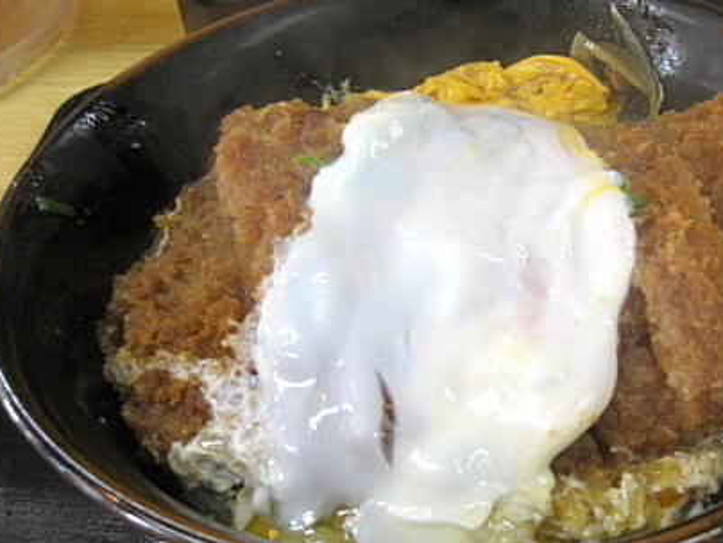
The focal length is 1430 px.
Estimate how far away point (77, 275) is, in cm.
28.1
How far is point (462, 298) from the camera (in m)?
0.258
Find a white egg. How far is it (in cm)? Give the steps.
Location: (439, 327)
Edge pixels: (357, 538), (521, 115)
Span in the image = √((521 − 357)² + (538 − 115)²) = 454 px
Physical span ≈ 8.3 cm
Distance from the camera = focal length × physical span ÷ span in the image = 1430 × 8.3 ÷ 454 = 26.1 cm
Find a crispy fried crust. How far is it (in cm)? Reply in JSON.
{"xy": [677, 307], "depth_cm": 25.7}
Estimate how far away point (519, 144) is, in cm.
27.7
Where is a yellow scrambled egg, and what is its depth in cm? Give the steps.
Location: (528, 88)
Edge pixels: (419, 85), (620, 101)
Span in the image = √((620 − 419)² + (101 − 85)²) = 202 px
Physical span ≈ 4.7 cm
Distance from the camera = focal length × physical span ÷ span in the image = 1430 × 4.7 ÷ 202 = 33.3 cm
